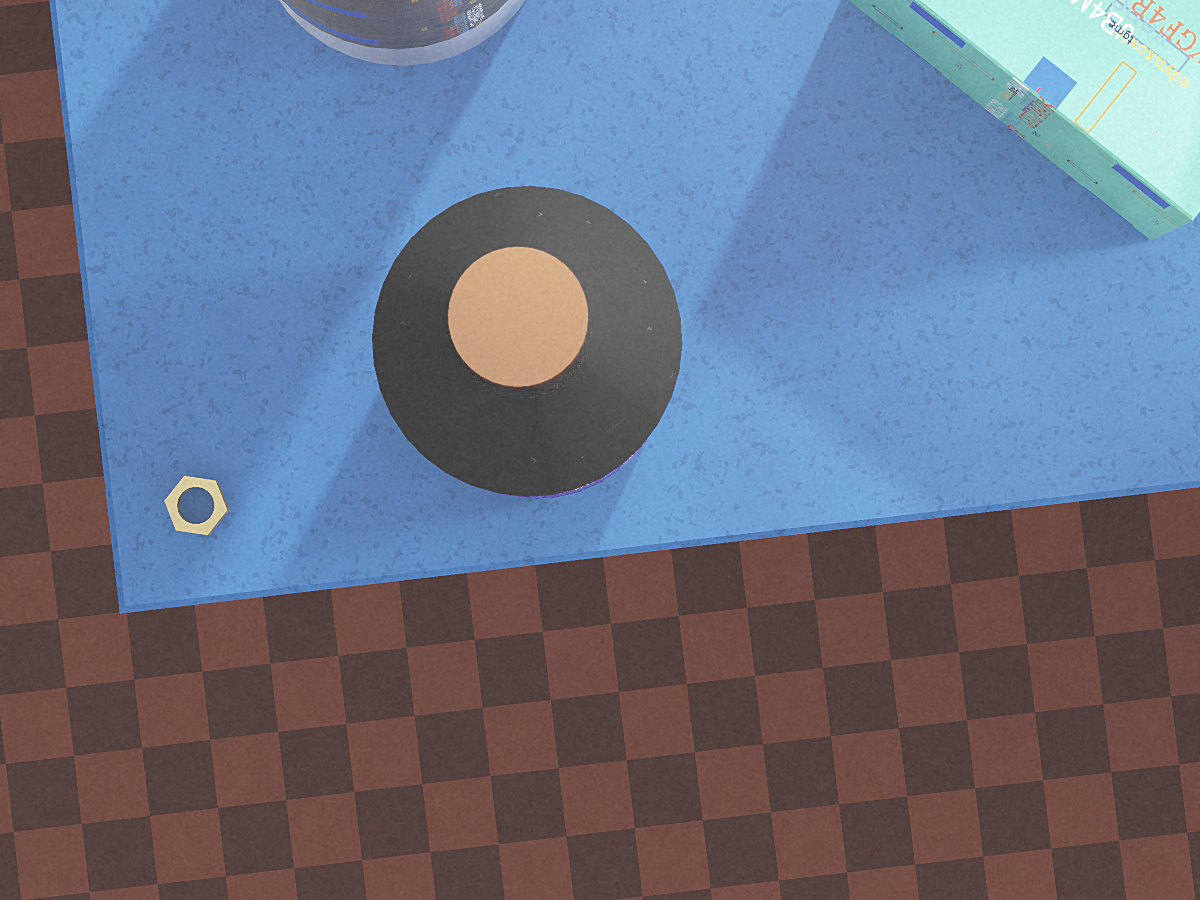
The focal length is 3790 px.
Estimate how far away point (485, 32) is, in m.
1.10
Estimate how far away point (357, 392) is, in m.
1.11
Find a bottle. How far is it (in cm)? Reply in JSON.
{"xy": [527, 341], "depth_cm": 81.1}
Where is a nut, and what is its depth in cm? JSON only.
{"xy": [176, 509], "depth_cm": 110.3}
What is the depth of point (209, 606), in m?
1.92
